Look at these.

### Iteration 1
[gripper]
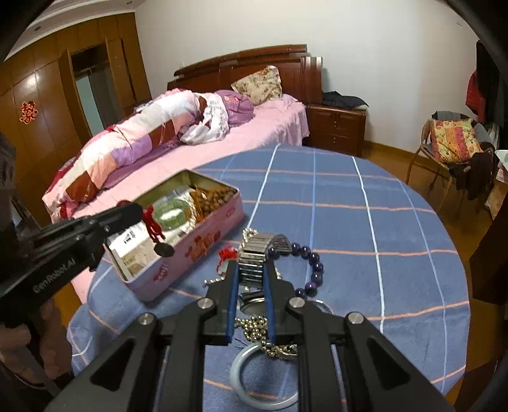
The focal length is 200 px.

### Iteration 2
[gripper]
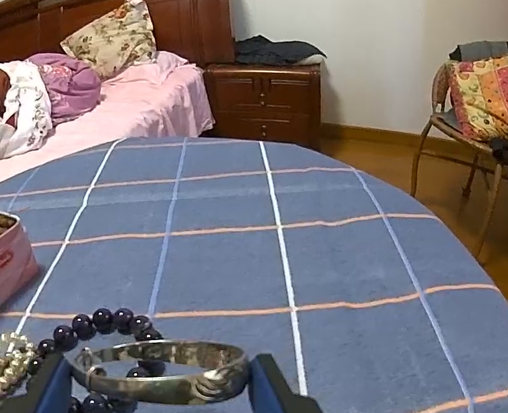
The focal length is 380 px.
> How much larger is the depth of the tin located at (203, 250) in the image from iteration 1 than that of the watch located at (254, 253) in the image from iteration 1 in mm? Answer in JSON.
{"value_mm": 132}
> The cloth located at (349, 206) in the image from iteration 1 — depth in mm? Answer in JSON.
{"value_mm": 276}
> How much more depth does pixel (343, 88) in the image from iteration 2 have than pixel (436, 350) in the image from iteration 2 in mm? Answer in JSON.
{"value_mm": 1799}
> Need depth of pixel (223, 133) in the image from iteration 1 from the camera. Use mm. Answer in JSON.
{"value_mm": 1025}
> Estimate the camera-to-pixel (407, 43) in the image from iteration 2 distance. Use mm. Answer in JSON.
{"value_mm": 1800}
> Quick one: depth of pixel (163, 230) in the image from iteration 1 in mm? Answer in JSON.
{"value_mm": 286}
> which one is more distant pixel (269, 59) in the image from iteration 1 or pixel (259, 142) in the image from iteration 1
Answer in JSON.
{"value": "pixel (269, 59) in the image from iteration 1"}
